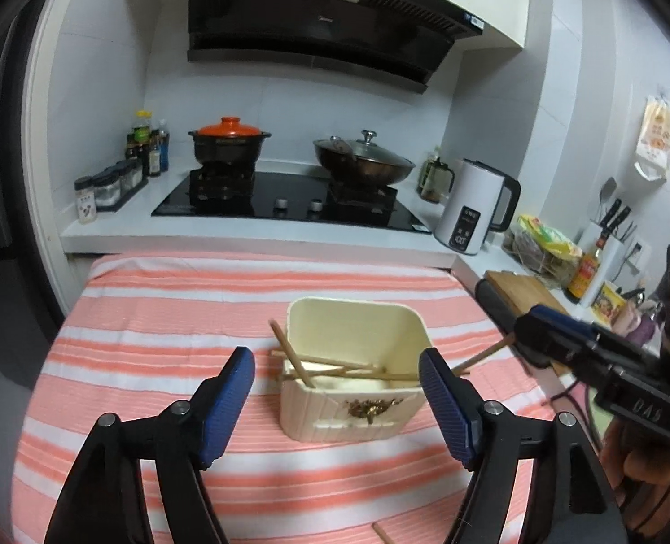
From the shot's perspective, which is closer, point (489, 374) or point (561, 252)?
point (489, 374)

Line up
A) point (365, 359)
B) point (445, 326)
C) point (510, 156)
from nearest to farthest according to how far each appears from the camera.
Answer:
point (365, 359) → point (445, 326) → point (510, 156)

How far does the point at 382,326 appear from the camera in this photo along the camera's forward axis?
0.352m

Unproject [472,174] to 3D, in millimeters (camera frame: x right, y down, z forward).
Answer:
(342, -246, 601)

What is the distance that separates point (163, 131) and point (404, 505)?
3.918ft

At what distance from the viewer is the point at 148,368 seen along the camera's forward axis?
30.5 cm

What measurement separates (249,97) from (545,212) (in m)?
1.153

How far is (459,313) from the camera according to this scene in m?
0.550

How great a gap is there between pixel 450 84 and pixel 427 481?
1328 mm

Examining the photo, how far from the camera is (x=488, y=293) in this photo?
21.77 inches

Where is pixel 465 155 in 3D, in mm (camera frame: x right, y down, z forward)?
(511, -459, 934)

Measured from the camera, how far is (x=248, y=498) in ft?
0.680

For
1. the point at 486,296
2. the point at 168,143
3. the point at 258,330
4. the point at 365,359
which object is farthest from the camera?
the point at 168,143

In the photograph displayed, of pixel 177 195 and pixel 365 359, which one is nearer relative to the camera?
pixel 365 359

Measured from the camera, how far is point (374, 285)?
0.577m

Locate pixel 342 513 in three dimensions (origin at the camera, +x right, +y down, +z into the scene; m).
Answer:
(0.008, 0.257, 0.212)

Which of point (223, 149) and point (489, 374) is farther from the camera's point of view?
point (223, 149)

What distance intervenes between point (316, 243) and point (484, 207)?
1.430ft

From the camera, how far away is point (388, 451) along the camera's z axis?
0.286 metres

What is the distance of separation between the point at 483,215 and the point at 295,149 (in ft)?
2.416

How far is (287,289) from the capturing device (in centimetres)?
51.2

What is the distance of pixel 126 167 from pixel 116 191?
0.303 feet

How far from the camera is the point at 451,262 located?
0.693m
